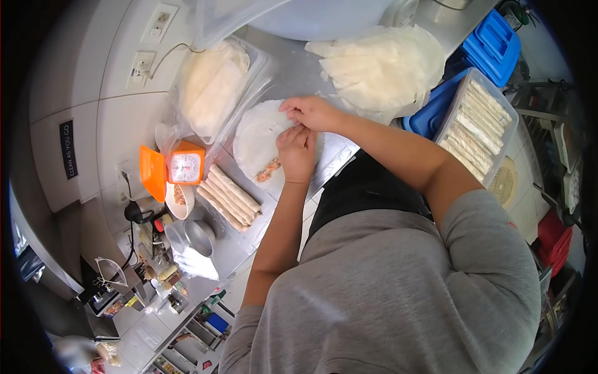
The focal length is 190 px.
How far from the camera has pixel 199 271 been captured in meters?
0.844

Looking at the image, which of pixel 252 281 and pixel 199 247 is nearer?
pixel 252 281

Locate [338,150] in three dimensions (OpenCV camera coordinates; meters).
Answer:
(0.082, -0.092, 0.419)

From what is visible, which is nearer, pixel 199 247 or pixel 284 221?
pixel 284 221

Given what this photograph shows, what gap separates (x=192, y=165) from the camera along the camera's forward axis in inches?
21.33

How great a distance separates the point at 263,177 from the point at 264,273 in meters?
0.250

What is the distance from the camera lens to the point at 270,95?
0.418 metres

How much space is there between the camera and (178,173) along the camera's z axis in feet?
1.729

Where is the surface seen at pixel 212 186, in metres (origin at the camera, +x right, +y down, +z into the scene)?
(-0.289, -0.016, 0.570)

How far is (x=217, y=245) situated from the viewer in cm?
72.3

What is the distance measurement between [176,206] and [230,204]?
298 millimetres

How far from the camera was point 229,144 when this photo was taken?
520 millimetres

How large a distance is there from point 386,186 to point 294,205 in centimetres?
21.1

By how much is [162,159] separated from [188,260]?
614mm

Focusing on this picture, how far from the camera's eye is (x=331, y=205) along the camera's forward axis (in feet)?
1.324

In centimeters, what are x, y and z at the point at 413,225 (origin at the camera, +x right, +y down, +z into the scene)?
(17.2, 5.2, 25.7)

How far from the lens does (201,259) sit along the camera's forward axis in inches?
31.44

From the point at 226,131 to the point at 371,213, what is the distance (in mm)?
437

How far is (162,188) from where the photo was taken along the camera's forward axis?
1.538ft

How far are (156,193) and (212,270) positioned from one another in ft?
1.669
